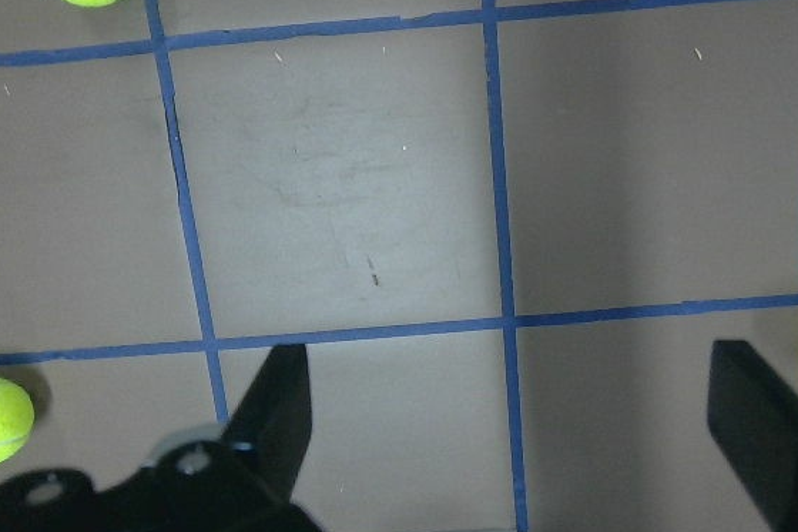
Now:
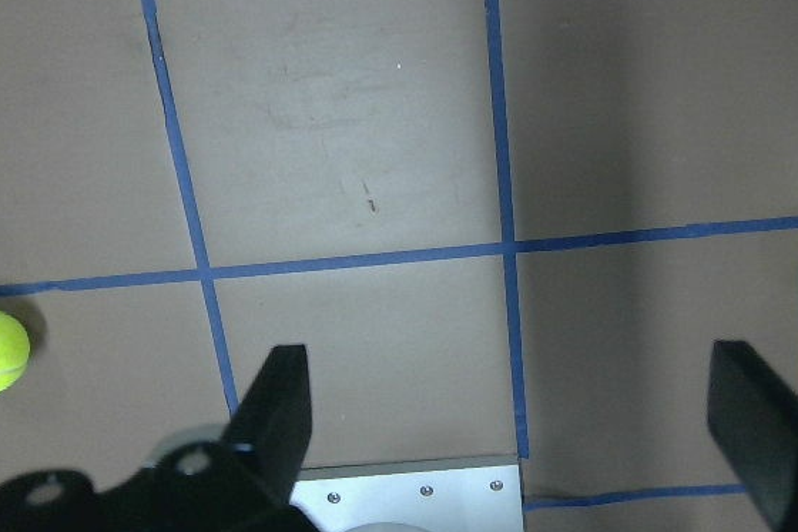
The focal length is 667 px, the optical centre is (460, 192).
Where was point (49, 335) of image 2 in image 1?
[53, 404]
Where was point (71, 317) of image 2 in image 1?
[77, 386]
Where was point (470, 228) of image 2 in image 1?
[471, 303]
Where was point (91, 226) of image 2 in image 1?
[102, 297]
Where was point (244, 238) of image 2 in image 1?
[250, 311]
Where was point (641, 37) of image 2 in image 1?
[636, 124]
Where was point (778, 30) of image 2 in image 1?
[767, 118]
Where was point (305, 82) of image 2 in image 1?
[314, 162]
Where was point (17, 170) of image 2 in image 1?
[33, 242]
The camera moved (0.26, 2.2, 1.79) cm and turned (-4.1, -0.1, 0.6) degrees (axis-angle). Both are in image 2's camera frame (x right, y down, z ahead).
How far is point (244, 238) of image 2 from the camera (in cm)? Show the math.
In image 1: (250, 311)
Lens distortion: small
Corrected for the turn = (250, 311) rotated by (4.1, 0.1, -0.6) degrees = (254, 264)
Shift in y = 264 − 238 = 26 px
Pixels from centre = 264 − 192 = 72 px
Depth = (focal length × move down − pixels from centre × move ahead) ÷ shift = (667 × 2.2 − 72 × 1.79) ÷ 26 = (1467.4 − 128.88) ÷ 26 = 1338.52 ÷ 26 = 51.5 cm
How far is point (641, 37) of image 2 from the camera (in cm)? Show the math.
In image 1: (636, 124)
Lens distortion: small
Corrected for the turn = (636, 124) rotated by (4.1, 0.1, -0.6) degrees = (638, 73)
Shift in y = 73 − 37 = 36 px
Pixels from centre = 73 − 192 = -119 px
Depth = (focal length × move down − pixels from centre × move ahead) ÷ shift = (667 × 2.2 − (-119) × 1.79) ÷ 36 = (1467.4 − (-213.01)) ÷ 36 = 1680.41 ÷ 36 = 46.7 cm
